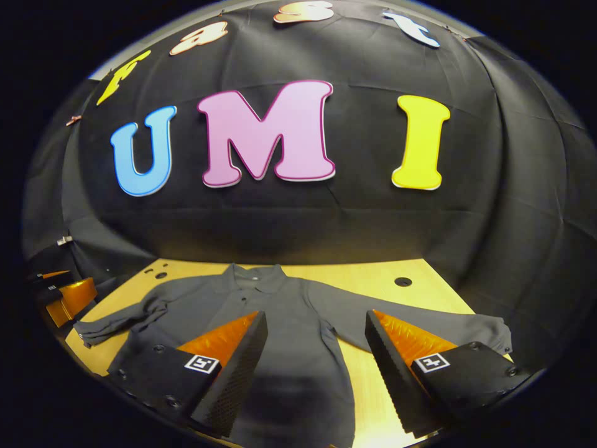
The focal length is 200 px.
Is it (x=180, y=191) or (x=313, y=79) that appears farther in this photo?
(x=180, y=191)

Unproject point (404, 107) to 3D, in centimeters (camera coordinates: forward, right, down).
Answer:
(38.8, 27.1, -35.6)

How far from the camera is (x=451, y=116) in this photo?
1.233 ft

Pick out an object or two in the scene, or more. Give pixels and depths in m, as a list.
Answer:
- pale wooden desk (373, 279): 0.524 m

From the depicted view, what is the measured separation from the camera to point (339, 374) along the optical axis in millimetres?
225

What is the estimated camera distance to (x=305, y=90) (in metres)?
0.388

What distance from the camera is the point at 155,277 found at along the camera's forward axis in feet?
1.918

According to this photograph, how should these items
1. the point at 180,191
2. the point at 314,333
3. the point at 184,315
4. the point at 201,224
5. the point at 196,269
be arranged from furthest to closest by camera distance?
the point at 196,269 > the point at 201,224 > the point at 180,191 > the point at 184,315 > the point at 314,333

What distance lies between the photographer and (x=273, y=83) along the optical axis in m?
0.382

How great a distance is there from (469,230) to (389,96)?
572mm

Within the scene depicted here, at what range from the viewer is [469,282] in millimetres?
523

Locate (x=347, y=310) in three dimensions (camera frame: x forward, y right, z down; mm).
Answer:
(405, 110, 225)

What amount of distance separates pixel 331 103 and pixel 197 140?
0.364 m

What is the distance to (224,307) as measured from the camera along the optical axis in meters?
0.438

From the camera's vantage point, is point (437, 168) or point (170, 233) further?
point (170, 233)

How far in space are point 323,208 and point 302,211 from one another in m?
0.058

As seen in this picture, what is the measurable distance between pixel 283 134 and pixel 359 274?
49.0 centimetres

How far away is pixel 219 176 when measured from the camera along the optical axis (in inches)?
19.22
